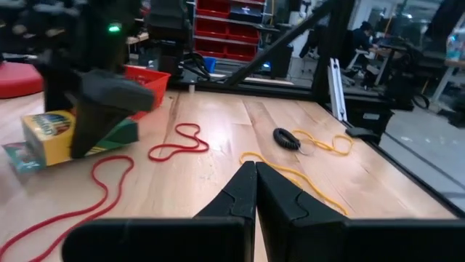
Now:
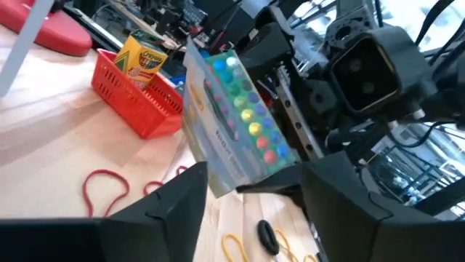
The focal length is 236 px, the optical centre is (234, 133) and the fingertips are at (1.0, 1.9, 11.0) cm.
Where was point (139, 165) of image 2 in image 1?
[137, 141]
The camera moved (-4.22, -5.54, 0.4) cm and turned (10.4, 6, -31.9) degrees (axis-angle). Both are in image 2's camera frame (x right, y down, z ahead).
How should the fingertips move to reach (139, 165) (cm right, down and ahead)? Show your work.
Same point in image 1: (137, 141)
Lens distortion: small
With the camera's turn undone = (137, 141) rotated by (-10.4, -6, 31.9) degrees = (107, 121)
Shift in y = 121 - 165 = -44 px
Pixels from centre = 121 - 133 = -12 px
Depth = (focal length * move down - pixels from centre * move ahead) / shift = (236 * (-5.54) - (-12) * 0.4) / (-44) = (-1307.44 - (-4.8)) / (-44) = -1302.64 / (-44) = 29.6 cm
Right of the camera = (x - centre x) * depth / focal length = (139 - 234) * 29.6 / 236 = -11.9 cm
Down from the camera = (y - centre y) * depth / focal length = (165 - 133) * 29.6 / 236 = 4.0 cm
Offset = (right, down, depth) - fingertips = (-11.9, 4.0, 29.6) - (1.0, 1.9, 11.0) = (-12.9, 2.1, 18.6) cm
Would the fingertips close on that exact spot? no
